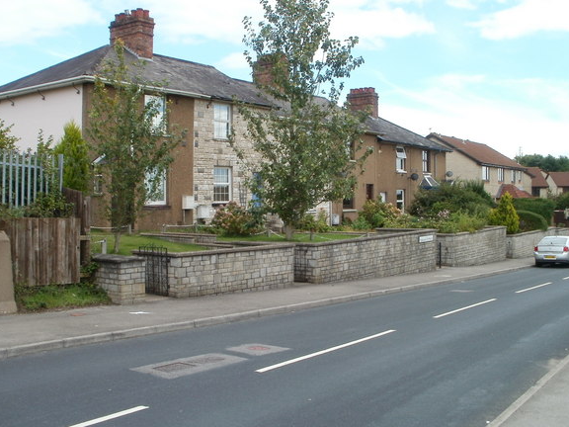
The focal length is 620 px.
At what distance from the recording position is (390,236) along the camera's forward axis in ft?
75.7

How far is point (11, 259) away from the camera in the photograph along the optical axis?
1244 centimetres

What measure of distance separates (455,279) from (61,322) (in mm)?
15733

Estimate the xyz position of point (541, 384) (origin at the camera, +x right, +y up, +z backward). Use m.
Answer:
(3.06, -2.02, -7.37)

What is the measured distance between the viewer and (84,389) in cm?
731

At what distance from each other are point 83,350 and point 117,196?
22.3ft

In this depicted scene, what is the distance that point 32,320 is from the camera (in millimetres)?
11449

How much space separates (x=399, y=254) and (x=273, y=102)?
9220mm

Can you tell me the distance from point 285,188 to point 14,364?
12.4m

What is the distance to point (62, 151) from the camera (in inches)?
749

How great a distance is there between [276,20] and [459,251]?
47.8 feet

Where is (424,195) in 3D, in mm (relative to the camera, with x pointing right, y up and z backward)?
(8607, 1126, -38293)

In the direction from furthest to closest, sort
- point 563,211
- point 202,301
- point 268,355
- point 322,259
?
1. point 563,211
2. point 322,259
3. point 202,301
4. point 268,355

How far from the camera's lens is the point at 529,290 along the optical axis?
65.2 ft

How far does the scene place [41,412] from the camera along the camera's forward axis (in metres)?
6.42

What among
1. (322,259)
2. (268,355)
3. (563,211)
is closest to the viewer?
(268,355)

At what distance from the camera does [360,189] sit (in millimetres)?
37083

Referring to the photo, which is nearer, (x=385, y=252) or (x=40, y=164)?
(x=40, y=164)

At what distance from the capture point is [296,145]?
20.1 m

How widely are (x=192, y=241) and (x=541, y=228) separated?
3001 centimetres

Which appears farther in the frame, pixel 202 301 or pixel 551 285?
pixel 551 285

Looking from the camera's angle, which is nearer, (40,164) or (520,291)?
(40,164)

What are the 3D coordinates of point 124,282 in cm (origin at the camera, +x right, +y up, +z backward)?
(-348, -150, -1368)
